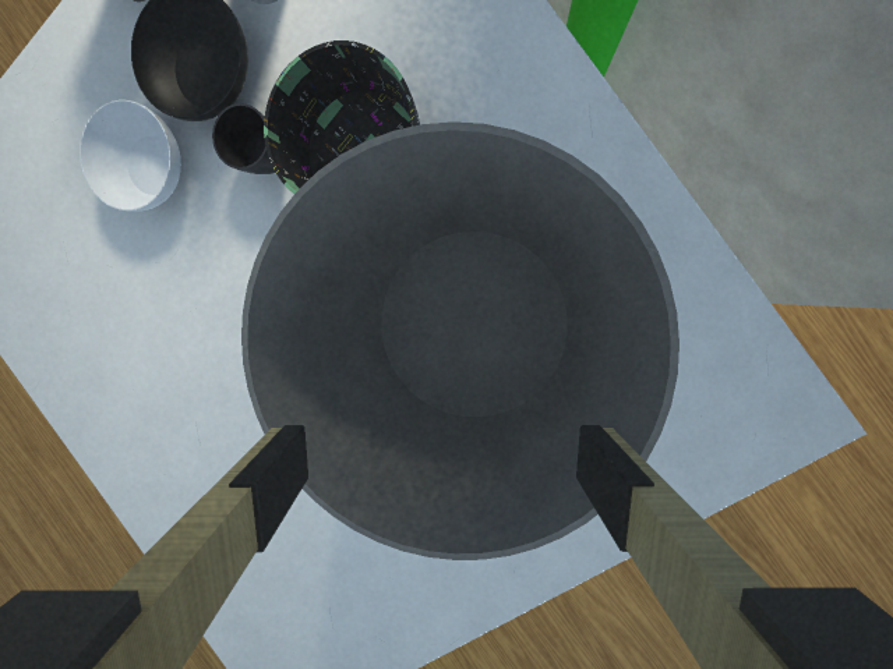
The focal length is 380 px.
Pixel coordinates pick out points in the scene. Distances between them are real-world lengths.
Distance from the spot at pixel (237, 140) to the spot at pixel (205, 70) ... 72 mm
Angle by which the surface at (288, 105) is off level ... 86 deg
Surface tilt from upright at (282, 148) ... 4 deg
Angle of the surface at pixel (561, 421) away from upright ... 10 deg
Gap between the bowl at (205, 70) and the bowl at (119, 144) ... 6 mm
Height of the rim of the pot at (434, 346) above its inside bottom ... 147 mm
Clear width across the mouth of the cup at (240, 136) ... 47 mm
